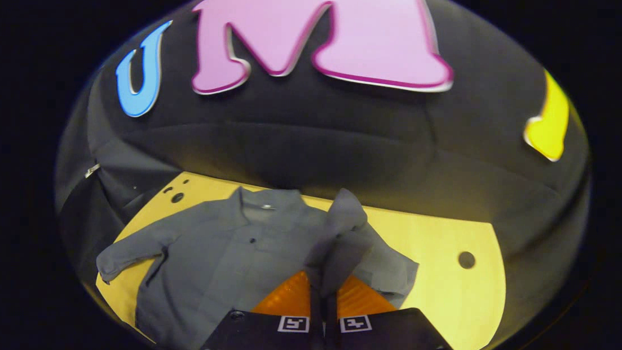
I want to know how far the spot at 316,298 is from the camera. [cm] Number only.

8.3

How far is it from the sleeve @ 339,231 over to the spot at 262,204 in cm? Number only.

33.3

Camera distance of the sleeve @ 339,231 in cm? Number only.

13.7

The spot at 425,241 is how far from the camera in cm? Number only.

30.9

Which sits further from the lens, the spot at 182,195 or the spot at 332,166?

spot at 182,195

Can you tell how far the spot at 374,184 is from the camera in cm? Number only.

35.2

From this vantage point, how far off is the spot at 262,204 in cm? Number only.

43.6

